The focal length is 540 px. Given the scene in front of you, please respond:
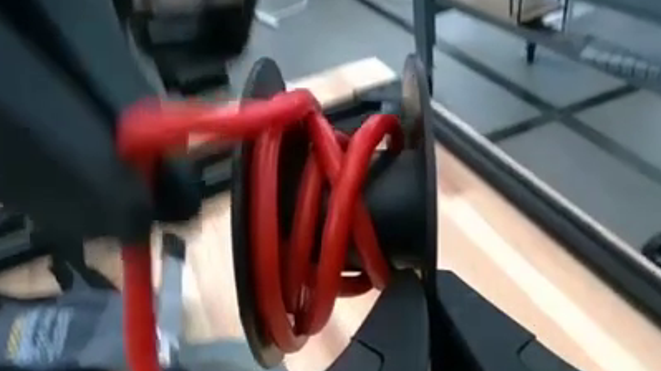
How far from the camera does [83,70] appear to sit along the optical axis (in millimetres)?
89

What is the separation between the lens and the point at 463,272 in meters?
0.413

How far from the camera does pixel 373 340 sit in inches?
2.85

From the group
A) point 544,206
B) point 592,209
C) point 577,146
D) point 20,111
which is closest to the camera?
point 20,111

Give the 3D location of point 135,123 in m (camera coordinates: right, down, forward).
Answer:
(-0.030, -0.009, 0.085)

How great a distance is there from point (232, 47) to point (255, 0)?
2.0cm

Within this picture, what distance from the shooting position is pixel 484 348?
0.227 feet

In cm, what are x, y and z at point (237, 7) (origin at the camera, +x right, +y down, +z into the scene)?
(-3.1, -6.0, 18.6)

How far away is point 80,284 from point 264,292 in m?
0.396

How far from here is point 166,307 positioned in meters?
0.335

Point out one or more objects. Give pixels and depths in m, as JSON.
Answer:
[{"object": "small black spool", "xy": [414, 187], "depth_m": 0.113}]

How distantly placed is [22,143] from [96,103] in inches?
0.49

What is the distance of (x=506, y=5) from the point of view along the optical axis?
1740 millimetres

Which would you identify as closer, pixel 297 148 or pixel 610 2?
pixel 297 148

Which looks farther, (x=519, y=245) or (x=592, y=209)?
(x=592, y=209)

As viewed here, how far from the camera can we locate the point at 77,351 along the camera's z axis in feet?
1.293

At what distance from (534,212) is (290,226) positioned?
37.8 cm

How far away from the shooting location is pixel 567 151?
1.795 meters
